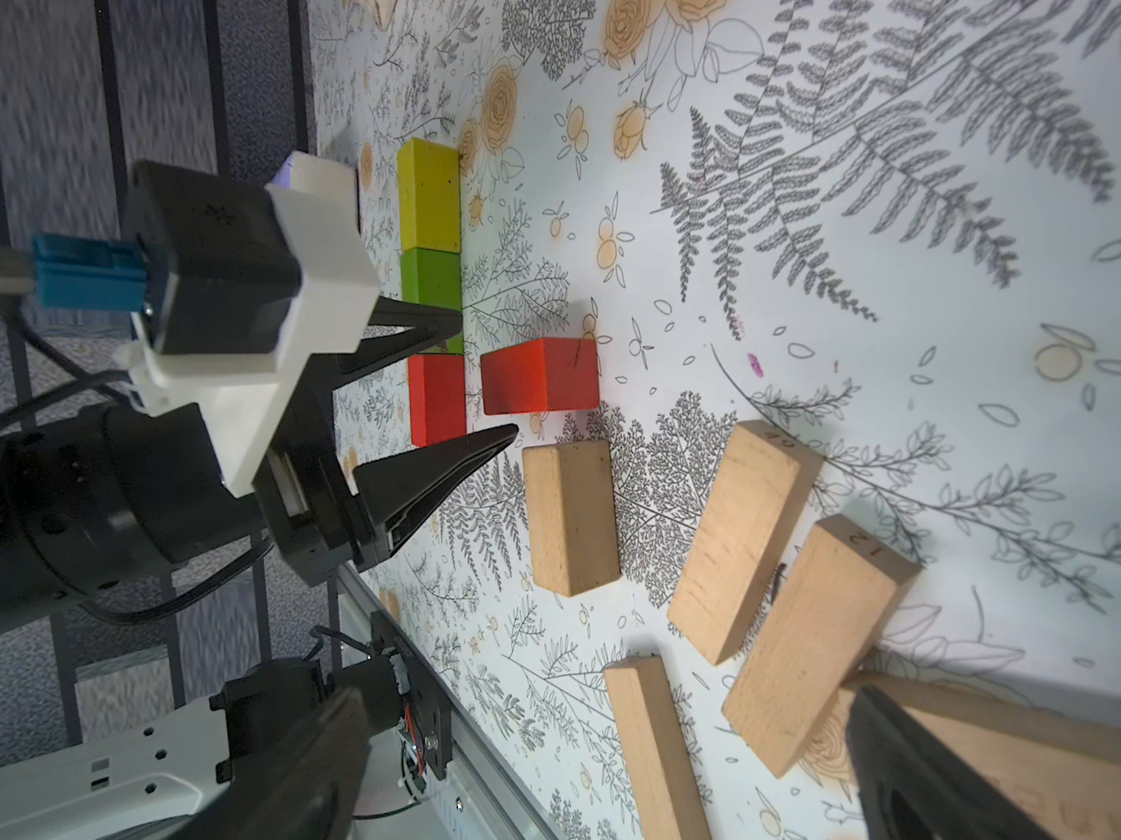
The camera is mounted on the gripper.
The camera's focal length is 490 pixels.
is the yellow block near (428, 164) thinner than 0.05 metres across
Yes
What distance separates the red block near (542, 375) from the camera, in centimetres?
Estimated at 20.8 centimetres.
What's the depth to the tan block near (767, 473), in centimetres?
Somewhere near 14.6 centimetres.
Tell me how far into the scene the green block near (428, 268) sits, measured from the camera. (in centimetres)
31.2 centimetres or so.
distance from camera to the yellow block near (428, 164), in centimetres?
30.4 centimetres.
